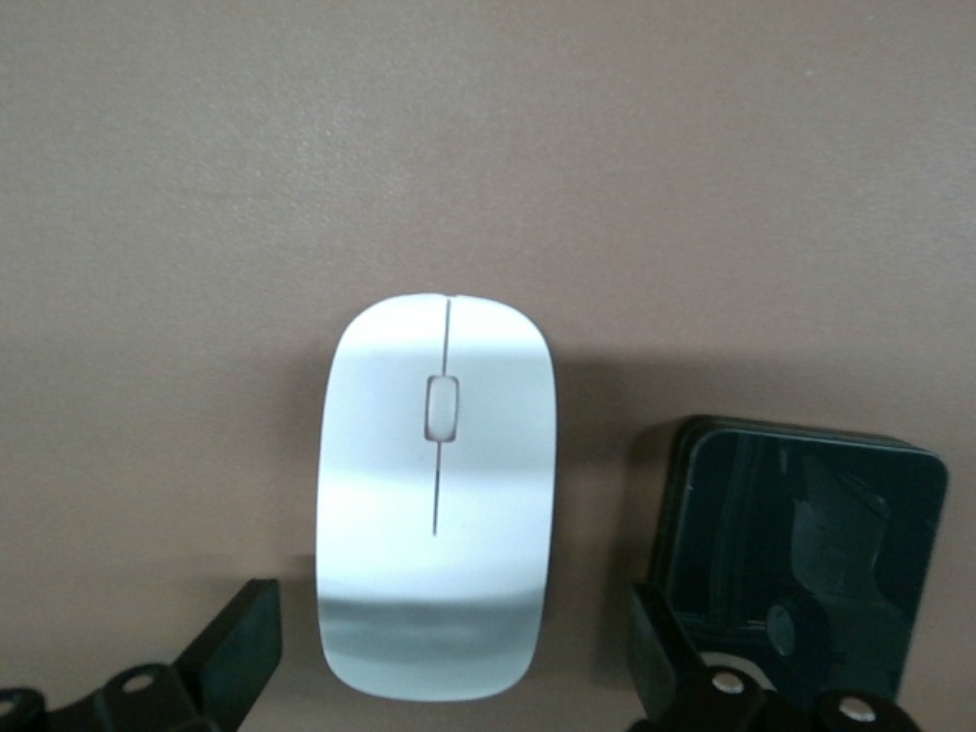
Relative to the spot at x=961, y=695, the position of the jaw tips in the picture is higher.
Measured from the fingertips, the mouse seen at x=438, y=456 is 2 in away.
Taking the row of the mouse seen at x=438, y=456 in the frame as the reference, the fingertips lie below it.
